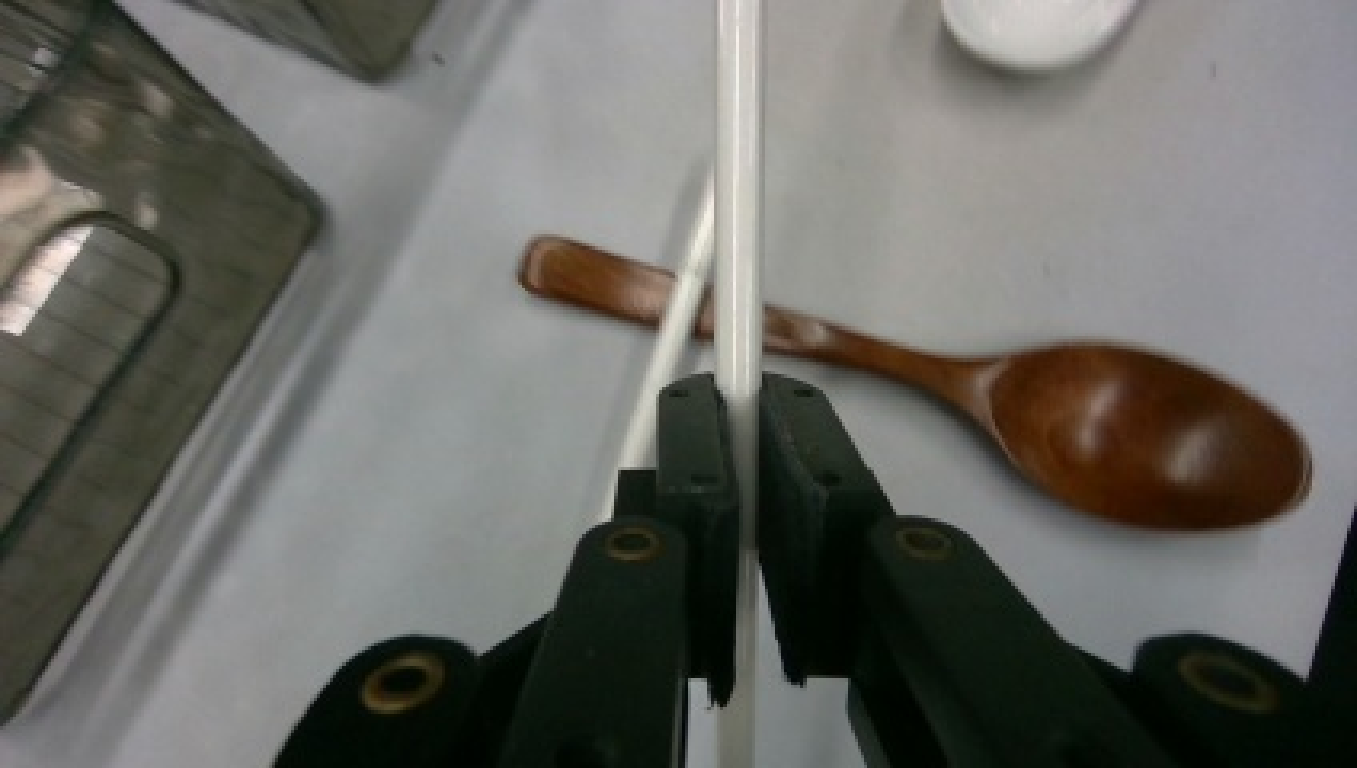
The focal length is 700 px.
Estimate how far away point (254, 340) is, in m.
0.18
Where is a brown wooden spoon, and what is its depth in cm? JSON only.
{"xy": [1147, 443], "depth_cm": 15.3}
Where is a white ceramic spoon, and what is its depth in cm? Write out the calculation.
Pixel: (1035, 36)
Endpoints: (952, 35), (1115, 35)
Apparent size = 1115 - 952 = 163 px
Physical size ~ 4.2 cm
Depth = focal length * physical size / apparent size = 700 * 4.2 / 163 = 18.0 cm
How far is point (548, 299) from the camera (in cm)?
17.8
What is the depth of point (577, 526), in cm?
16.8
